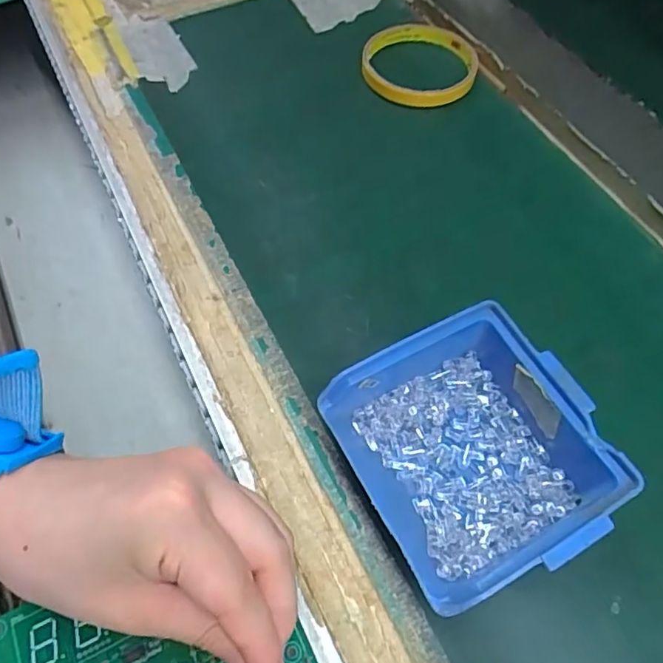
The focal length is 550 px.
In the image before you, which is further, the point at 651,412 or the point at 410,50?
the point at 410,50

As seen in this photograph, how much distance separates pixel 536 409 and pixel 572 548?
6.8 centimetres

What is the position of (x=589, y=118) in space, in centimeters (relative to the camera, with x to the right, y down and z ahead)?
(15.7, -12.9, 33.9)

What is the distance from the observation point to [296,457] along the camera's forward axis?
0.874 feet

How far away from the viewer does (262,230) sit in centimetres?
33.6

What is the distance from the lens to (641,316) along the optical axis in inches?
12.01

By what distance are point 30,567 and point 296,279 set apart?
0.191 meters

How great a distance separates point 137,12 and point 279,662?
0.490m

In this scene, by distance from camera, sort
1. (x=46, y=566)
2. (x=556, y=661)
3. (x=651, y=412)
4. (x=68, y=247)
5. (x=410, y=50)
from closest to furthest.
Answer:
1. (x=46, y=566)
2. (x=556, y=661)
3. (x=651, y=412)
4. (x=410, y=50)
5. (x=68, y=247)

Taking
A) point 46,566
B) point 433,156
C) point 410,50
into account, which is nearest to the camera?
point 46,566

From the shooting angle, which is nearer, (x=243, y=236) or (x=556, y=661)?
(x=556, y=661)

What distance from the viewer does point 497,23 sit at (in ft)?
1.246

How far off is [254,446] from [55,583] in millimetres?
104

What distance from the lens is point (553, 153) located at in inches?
14.56

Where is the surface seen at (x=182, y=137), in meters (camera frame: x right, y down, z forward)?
(-0.104, -0.135, 0.383)

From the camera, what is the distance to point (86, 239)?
1.592 feet

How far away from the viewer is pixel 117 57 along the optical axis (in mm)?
418

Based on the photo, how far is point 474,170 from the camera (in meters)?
0.364

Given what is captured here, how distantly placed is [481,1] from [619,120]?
0.138 meters

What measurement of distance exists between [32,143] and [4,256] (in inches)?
6.32

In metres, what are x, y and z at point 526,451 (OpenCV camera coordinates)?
(0.092, 0.057, 0.263)

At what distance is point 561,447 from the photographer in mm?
261
